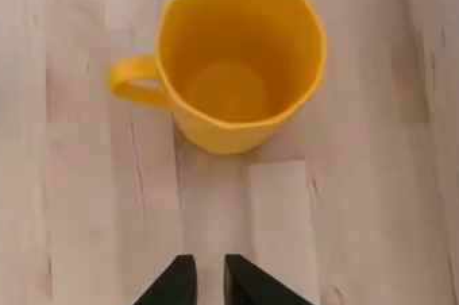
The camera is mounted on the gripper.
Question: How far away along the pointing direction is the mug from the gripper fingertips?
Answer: About 23.4 cm

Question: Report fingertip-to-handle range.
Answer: About 16.4 cm

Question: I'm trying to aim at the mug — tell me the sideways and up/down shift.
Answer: 3.4 cm to the right, 3.4 cm up

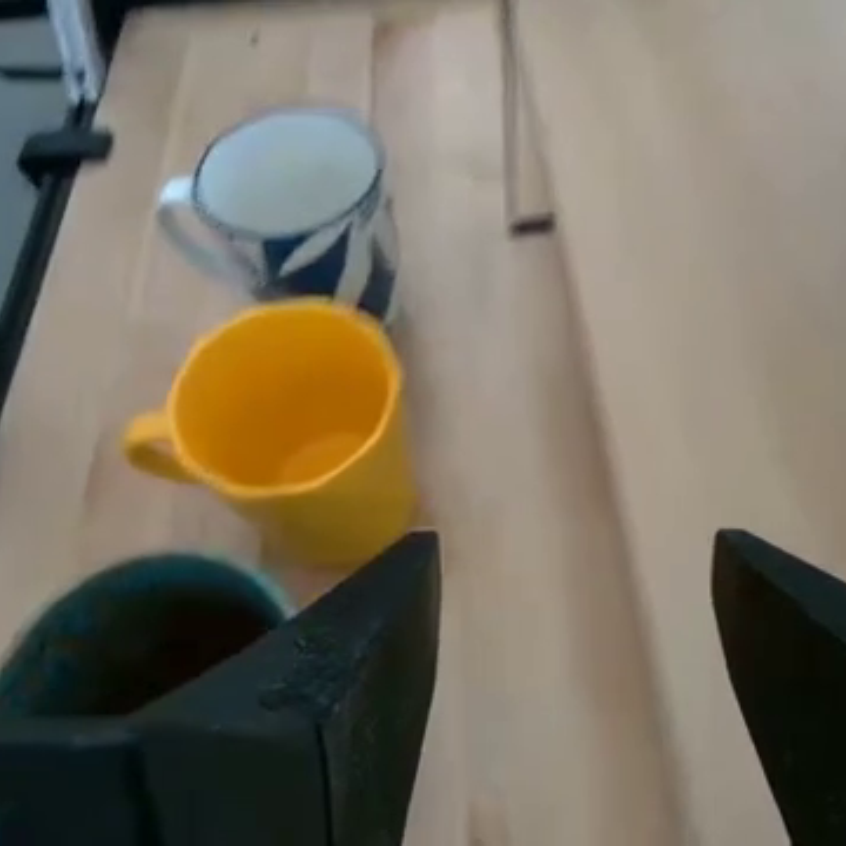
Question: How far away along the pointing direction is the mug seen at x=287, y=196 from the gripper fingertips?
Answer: About 27.7 cm

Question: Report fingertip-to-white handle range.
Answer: About 29.0 cm

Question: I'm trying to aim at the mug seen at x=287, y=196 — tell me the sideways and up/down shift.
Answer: 11.7 cm to the left, 3.3 cm up

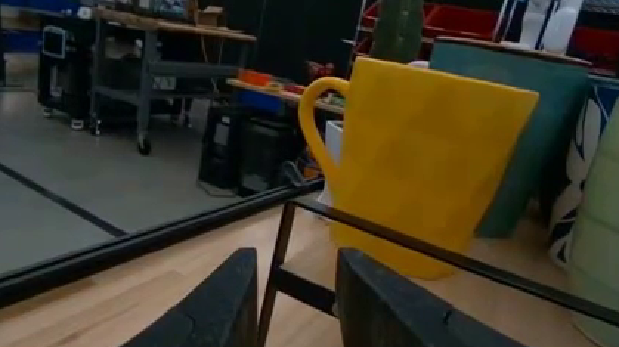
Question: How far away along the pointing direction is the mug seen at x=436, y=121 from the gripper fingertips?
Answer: About 10.7 cm

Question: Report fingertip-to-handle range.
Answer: About 17.8 cm

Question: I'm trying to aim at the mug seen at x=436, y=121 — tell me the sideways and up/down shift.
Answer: 6.5 cm to the right, 1.3 cm up

